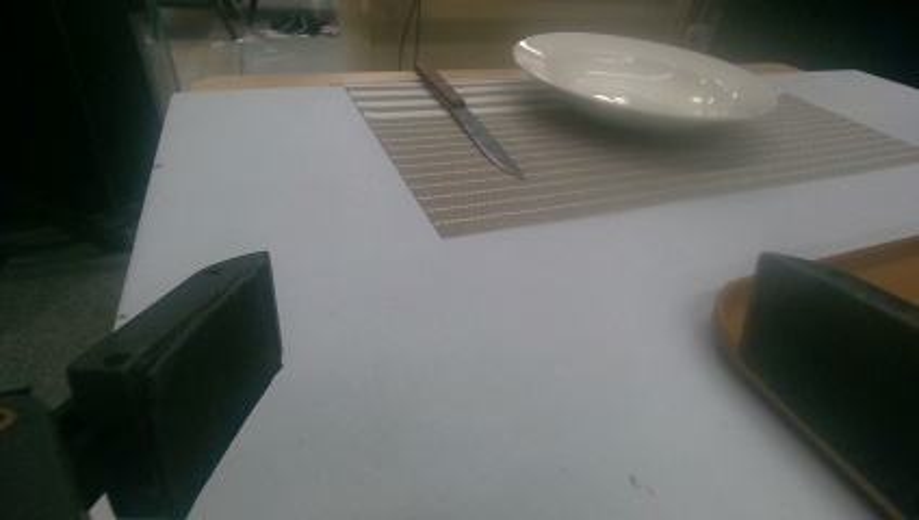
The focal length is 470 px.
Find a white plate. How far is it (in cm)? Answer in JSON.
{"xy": [646, 83], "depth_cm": 43.8}
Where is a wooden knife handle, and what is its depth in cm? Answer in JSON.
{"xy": [447, 96], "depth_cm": 37.9}
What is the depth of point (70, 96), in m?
1.022
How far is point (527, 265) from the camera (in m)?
0.226
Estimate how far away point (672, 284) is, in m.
0.224
